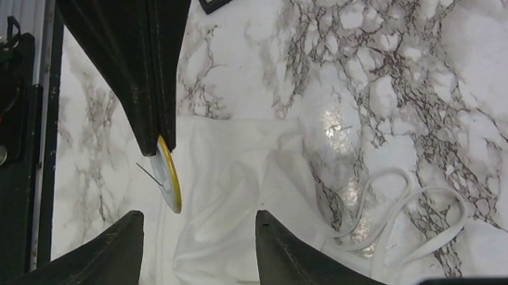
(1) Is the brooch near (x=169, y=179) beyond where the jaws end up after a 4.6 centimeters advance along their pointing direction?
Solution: no
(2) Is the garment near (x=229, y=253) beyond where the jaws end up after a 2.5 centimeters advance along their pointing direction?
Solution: yes
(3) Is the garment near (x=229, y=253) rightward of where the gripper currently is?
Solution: yes
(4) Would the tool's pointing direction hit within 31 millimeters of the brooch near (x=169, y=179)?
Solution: yes
